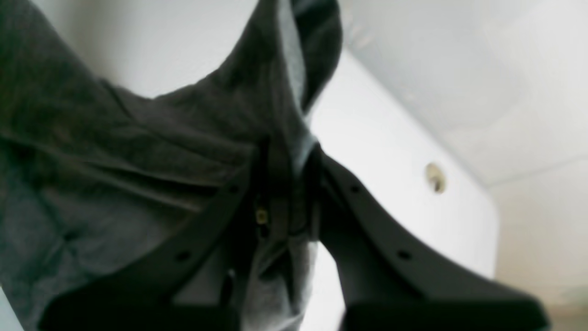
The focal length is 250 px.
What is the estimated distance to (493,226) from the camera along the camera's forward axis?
1.849 feet

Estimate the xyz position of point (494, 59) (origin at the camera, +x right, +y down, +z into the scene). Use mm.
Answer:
(355, -188, 442)

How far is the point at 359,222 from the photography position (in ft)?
0.23

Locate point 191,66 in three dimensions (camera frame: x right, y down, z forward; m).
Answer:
(-0.130, -0.126, 0.320)

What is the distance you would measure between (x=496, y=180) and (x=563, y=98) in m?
0.25

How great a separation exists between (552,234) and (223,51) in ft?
3.00

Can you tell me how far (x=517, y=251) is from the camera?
772 mm

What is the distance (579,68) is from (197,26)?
0.59 meters

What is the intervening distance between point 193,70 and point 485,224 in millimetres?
646

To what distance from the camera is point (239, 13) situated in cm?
37.3

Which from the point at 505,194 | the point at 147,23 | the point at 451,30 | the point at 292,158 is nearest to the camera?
the point at 292,158

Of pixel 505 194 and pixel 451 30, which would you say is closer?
pixel 451 30

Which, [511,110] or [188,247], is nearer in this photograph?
[188,247]

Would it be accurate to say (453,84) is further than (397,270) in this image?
Yes

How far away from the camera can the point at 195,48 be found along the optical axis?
328mm

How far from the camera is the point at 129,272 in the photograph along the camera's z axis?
5.2 cm

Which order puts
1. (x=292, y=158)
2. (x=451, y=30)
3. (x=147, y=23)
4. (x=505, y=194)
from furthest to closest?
1. (x=505, y=194)
2. (x=451, y=30)
3. (x=147, y=23)
4. (x=292, y=158)

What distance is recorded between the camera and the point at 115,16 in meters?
0.29

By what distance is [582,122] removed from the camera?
44.5cm

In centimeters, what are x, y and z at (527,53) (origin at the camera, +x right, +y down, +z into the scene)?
(38.8, -18.8, 41.3)

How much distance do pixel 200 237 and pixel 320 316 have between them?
0.32m

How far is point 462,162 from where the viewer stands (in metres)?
0.63

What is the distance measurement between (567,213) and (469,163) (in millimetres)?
253
